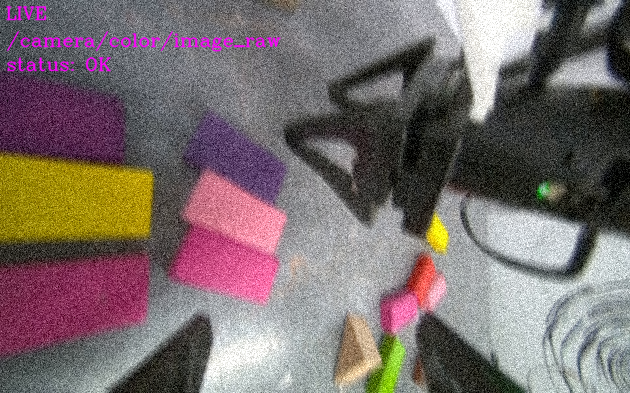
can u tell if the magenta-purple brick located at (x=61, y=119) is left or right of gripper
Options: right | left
left
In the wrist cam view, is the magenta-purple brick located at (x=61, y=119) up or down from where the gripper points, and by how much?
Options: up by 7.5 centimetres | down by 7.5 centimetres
up by 7.5 centimetres
